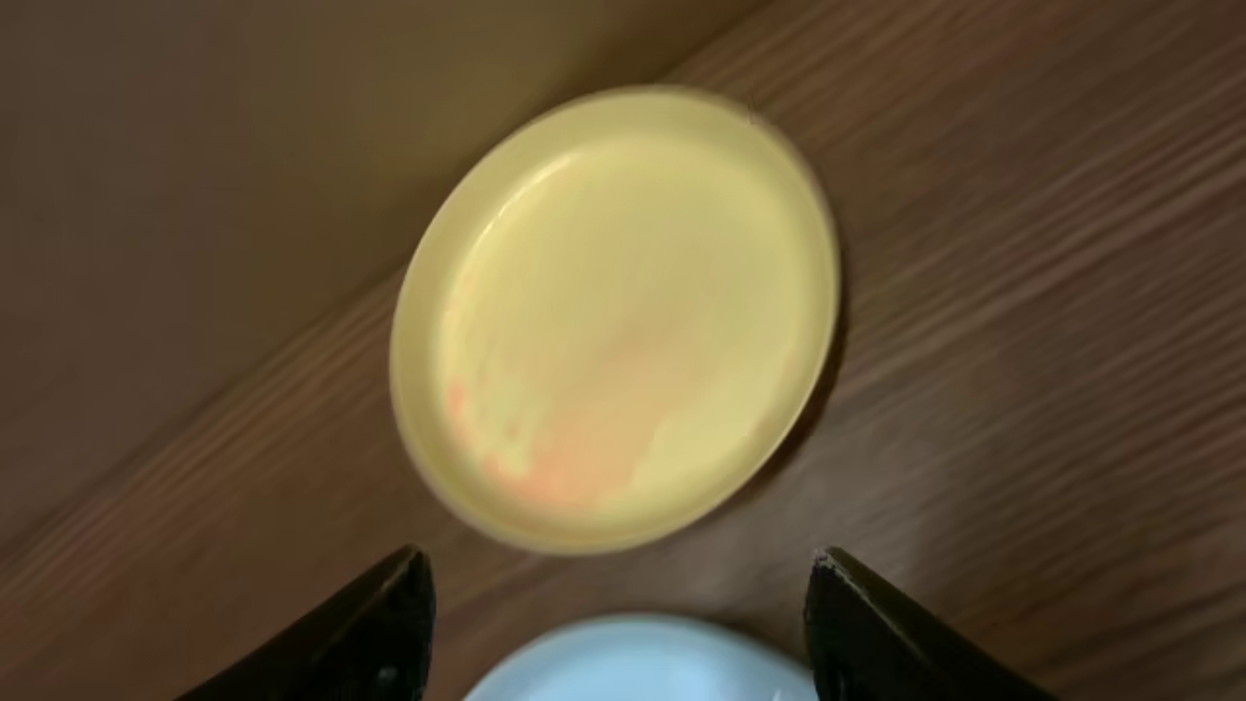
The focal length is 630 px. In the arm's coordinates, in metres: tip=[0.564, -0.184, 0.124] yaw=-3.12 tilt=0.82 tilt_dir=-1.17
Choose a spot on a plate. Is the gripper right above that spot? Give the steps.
Plate: pixel (620, 293)
Where the gripper would land: (765, 568)
Error right in the image ≈ -0.054 m
Error up in the image ≈ 0.109 m
Image right, in the arm's axes = (cos(yaw), sin(yaw)) = (cos(-3.12), sin(-3.12)) = (-1.000, -0.022)
Image up, in the arm's axes = (-sin(yaw), cos(yaw)) = (0.022, -1.000)
Move = error right * image right + error up * image up = -0.054 * (-1.000, -0.022) + 0.109 * (0.022, -1.000) = (0.056, -0.108) m
Goal = tip + move = (0.564, -0.184) + (0.056, -0.108) = (0.620, -0.292) m
Distance to move = sqrt(0.056^2 + (-0.108)^2) = 0.122 m
Lined up (within 0.02 m)? 0.122 >= 0.02, so no
